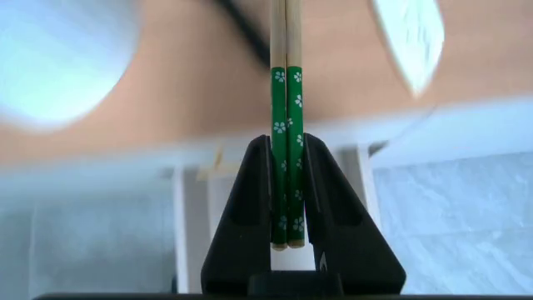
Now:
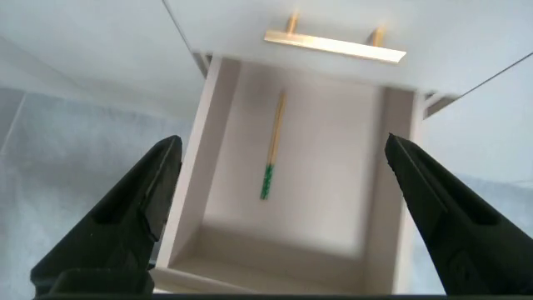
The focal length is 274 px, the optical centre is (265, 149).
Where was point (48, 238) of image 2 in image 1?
out of view
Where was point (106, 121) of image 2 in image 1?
[112, 209]
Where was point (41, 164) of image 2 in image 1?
[69, 266]
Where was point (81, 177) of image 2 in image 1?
[107, 267]
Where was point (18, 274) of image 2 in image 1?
out of view
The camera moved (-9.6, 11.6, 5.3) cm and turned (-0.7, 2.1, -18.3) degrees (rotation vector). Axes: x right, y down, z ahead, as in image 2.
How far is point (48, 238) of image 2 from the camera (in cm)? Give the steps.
Same point in image 1: out of view, so can't triangulate
Depth by eye ≈ 90.9 cm
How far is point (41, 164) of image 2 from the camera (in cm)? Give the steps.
Same point in image 1: (69, 266)
Lens distortion: small
With the camera's turn undone = (69, 266) rotated by (0.7, -2.1, 18.3) degrees = (27, 195)
Parallax in y = 195 - 164 = 31 px
Pixels from centre = 195 - 149 = 46 px
Depth = (focal length · move down - pixels from centre · move ahead) / parallax = (274 · 11.6 - 46 · 5.3) / 31 = (3178.4 - 243.8) / 31 = 2934.6 / 31 = 94.7 cm
